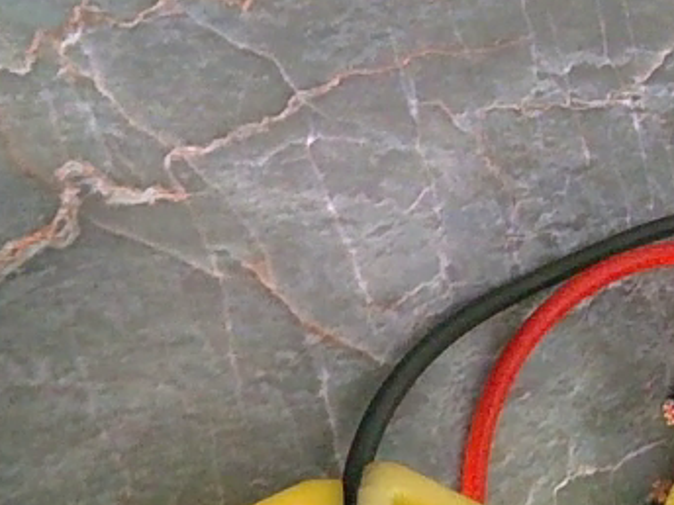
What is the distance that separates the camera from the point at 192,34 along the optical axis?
92 mm

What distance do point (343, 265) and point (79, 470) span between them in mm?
40

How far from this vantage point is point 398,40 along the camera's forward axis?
0.104 meters

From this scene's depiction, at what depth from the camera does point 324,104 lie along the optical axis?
100 millimetres

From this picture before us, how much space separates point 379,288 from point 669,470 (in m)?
0.061

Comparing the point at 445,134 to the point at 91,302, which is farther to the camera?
the point at 445,134

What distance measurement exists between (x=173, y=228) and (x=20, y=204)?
1.7cm

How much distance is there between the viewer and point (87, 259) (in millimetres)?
87

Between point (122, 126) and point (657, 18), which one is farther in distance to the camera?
point (657, 18)

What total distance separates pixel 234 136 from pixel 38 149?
0.023m

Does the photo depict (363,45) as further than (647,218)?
No

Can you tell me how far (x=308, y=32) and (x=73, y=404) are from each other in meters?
0.053

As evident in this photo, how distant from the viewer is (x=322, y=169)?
99 millimetres

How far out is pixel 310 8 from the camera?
99 millimetres

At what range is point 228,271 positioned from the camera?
9.4 cm

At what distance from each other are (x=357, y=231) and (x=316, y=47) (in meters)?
0.025

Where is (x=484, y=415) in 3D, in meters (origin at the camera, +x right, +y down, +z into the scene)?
(0.020, 0.022, 0.107)

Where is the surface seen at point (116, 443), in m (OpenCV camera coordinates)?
(-0.025, 0.021, 0.088)

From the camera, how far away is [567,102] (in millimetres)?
117

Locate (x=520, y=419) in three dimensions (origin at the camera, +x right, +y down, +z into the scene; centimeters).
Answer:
(2.7, 2.4, 11.2)

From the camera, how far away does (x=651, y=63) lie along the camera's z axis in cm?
12.5
